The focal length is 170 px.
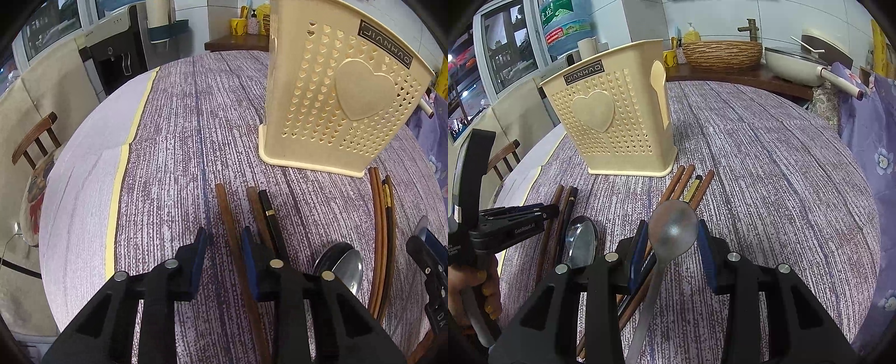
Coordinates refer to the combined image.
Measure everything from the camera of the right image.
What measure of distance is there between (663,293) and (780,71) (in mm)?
727

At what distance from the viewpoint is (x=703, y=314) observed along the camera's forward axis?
101 millimetres

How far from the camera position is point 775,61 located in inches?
16.98

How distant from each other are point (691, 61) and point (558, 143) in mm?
634

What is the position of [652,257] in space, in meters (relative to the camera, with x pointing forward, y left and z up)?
(0.140, 0.018, -0.067)

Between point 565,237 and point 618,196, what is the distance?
8.5cm

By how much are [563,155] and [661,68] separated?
275mm

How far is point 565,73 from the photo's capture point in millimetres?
124

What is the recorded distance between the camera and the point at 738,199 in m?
0.172

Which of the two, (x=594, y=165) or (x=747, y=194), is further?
(x=594, y=165)

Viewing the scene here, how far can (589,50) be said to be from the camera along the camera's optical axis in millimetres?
513

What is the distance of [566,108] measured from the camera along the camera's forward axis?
0.157 m

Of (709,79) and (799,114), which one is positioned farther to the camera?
(709,79)

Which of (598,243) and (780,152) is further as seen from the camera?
(780,152)

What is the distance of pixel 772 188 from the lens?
17.3 cm

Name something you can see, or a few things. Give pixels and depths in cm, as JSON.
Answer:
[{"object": "cream utensil holder", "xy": [616, 126], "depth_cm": 17.0}, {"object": "grey spoon", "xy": [672, 227], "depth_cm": 11.2}]

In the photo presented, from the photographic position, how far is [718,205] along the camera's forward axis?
0.563 ft

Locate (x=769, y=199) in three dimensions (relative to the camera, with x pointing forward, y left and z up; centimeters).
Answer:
(16.4, -10.5, -2.0)
